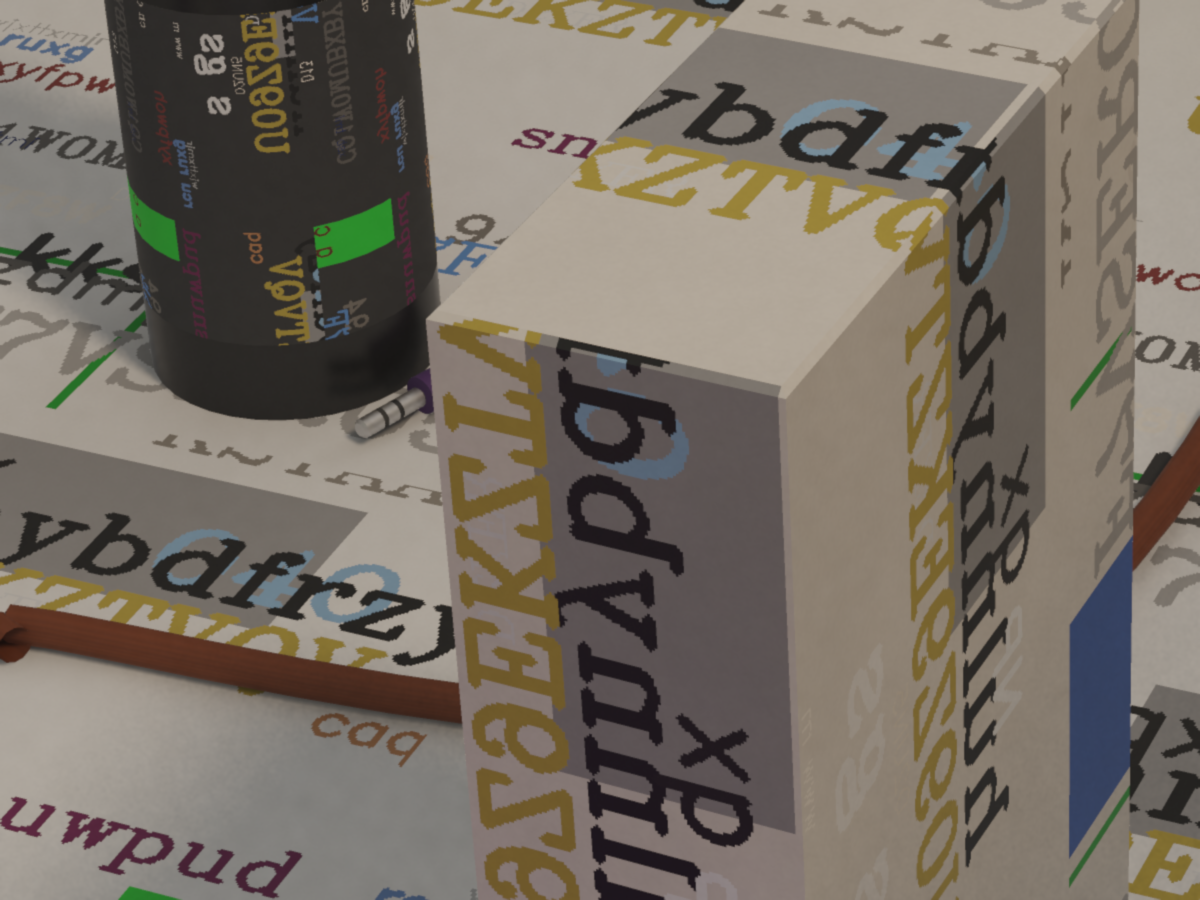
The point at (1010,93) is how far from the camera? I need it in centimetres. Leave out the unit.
46.0

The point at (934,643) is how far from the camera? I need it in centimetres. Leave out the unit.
46.6

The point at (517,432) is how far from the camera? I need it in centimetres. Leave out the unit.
43.2

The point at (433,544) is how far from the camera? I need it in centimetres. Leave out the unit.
71.0

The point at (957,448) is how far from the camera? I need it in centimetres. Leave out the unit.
46.0

